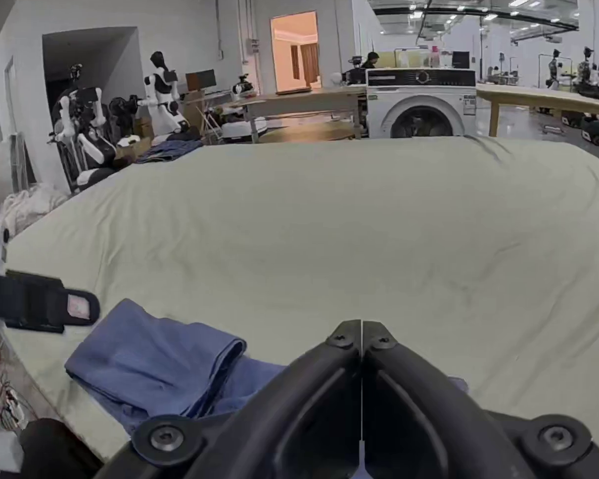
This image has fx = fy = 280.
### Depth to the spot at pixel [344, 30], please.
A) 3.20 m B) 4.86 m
B)

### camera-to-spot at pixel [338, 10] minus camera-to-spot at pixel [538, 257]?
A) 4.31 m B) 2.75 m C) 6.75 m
A)

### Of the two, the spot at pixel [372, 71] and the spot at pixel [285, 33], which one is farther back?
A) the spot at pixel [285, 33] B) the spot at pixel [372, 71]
A)

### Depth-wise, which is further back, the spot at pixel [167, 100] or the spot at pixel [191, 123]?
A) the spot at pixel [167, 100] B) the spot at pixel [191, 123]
B)

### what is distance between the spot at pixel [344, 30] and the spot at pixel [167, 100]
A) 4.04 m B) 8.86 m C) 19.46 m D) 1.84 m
A)

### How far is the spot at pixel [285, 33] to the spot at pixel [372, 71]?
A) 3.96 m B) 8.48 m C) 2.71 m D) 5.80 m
D)

